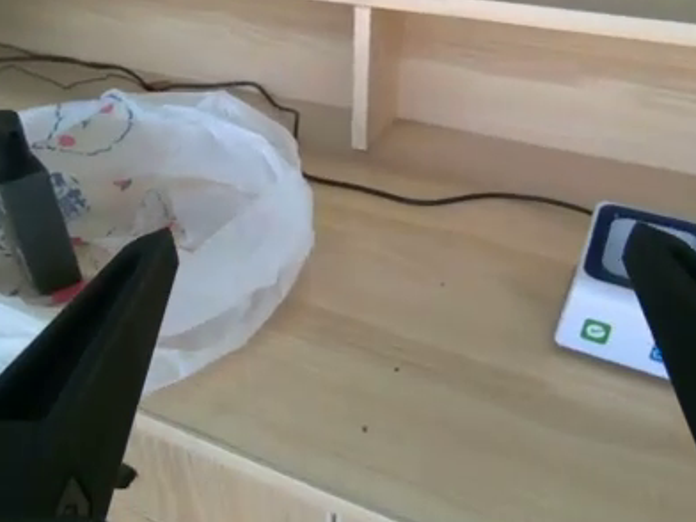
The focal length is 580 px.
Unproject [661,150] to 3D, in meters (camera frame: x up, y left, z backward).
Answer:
(0.120, -0.338, -0.624)

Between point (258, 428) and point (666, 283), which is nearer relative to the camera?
point (666, 283)

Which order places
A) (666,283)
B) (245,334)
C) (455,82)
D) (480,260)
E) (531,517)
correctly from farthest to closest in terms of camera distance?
1. (455,82)
2. (480,260)
3. (245,334)
4. (531,517)
5. (666,283)

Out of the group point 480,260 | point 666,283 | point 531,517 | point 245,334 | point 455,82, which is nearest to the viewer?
point 666,283

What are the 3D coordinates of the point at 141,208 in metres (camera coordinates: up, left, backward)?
(0.048, 0.192, -0.547)

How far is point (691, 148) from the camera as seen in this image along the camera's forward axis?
24.05 inches

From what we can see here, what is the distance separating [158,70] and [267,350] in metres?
0.593

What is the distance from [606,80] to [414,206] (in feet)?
0.813

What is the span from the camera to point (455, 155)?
0.655 m

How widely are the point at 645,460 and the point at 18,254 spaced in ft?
1.497

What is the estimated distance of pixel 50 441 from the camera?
74 millimetres

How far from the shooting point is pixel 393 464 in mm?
351

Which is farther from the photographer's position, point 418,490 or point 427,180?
point 427,180

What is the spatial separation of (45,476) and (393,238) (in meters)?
0.470

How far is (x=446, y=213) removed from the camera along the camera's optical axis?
0.565 m

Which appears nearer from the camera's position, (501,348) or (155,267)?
(155,267)

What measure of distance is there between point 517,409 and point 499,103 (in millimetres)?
405

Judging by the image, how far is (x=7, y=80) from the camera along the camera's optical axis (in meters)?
0.830

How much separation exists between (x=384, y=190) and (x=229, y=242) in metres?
0.240

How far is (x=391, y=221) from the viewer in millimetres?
553

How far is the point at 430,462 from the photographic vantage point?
1.154 ft

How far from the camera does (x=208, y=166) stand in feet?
1.701

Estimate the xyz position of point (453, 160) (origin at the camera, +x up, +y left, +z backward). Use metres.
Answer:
(0.110, -0.117, -0.648)
